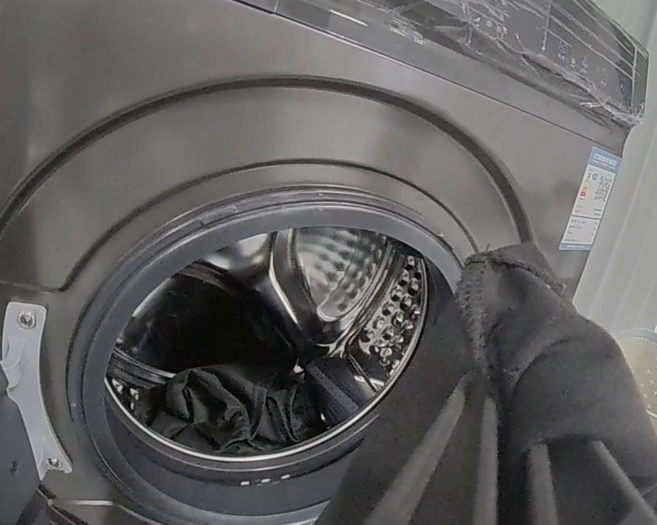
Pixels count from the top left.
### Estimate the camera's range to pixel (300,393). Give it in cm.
55.4

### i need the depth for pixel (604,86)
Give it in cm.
28.3

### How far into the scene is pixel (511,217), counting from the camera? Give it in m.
0.333

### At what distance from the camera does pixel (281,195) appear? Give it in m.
0.253

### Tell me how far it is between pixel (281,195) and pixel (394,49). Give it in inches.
4.3

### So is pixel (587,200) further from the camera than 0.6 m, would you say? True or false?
false

